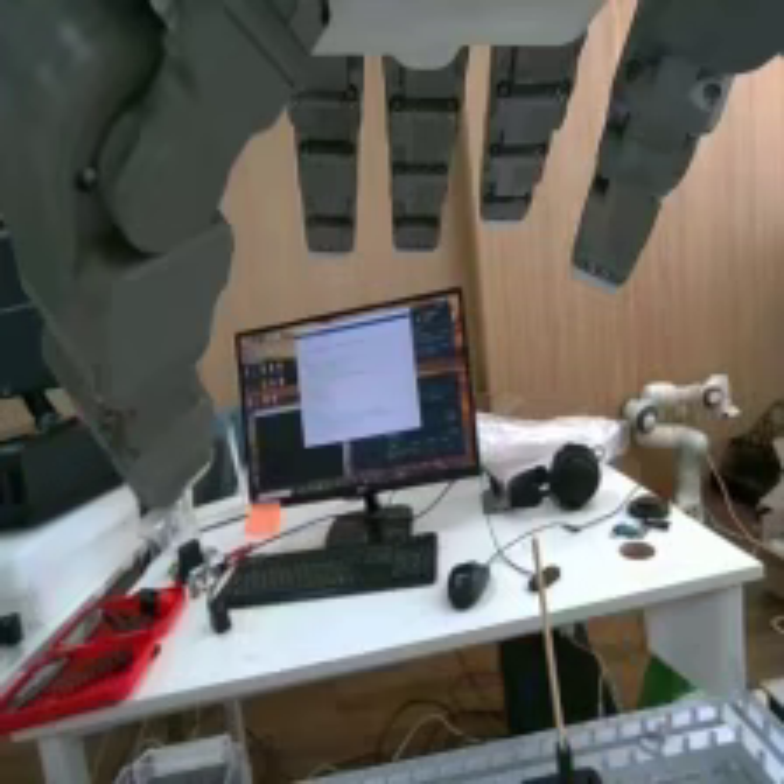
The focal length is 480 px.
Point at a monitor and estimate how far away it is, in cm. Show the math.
Pixel: (358, 393)
Opposite edges: (245, 432), (474, 407)
Apparent size = sqrt((474 - 245)**2 + (432 - 407)**2) = 230 px
Real size ~ 53.9 cm
Depth = focal length * real size / apparent size = 480 * 53.9 / 230 = 112.5 cm
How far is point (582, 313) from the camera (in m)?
2.55
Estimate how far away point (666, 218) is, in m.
2.61
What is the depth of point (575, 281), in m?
2.54
